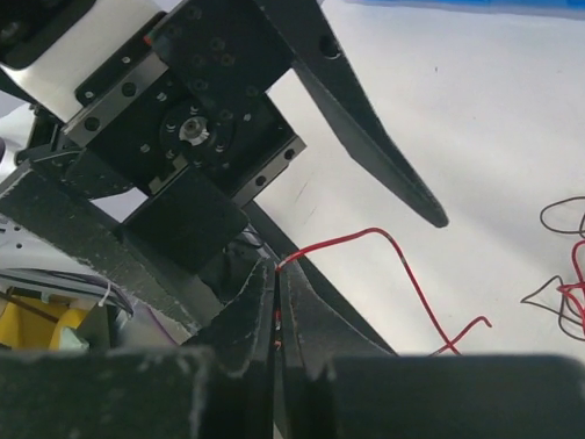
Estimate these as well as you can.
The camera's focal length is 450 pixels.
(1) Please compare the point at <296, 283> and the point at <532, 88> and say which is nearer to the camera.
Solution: point at <296, 283>
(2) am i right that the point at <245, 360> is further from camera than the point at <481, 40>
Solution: no
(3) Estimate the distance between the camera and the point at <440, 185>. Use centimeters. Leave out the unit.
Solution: 47.3
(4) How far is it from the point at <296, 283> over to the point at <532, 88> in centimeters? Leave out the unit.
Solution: 41.7
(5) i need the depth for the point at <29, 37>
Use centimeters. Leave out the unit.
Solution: 15.4
